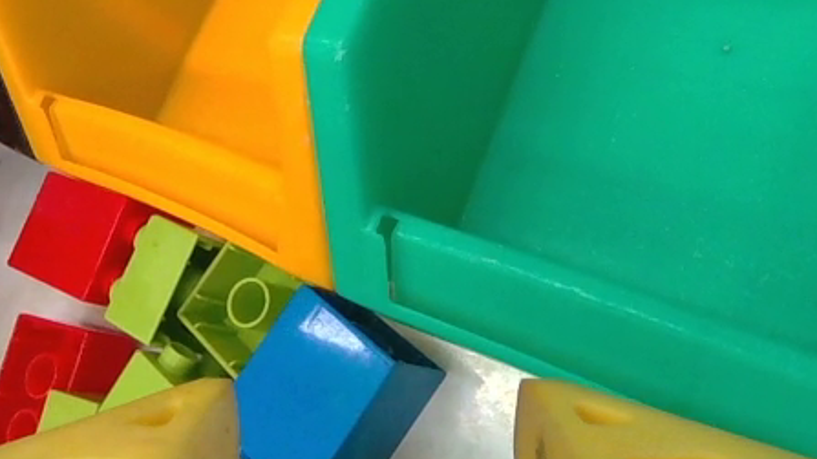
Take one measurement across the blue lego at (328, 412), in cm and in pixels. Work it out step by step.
Physical size ≈ 4.3 cm
Endpoints: (250, 359), (392, 456)
Size in pixels = √((392 - 250)² + (456 - 359)²) = 172 px
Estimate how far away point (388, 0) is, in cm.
13.5
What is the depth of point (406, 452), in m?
0.180
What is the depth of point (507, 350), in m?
0.144
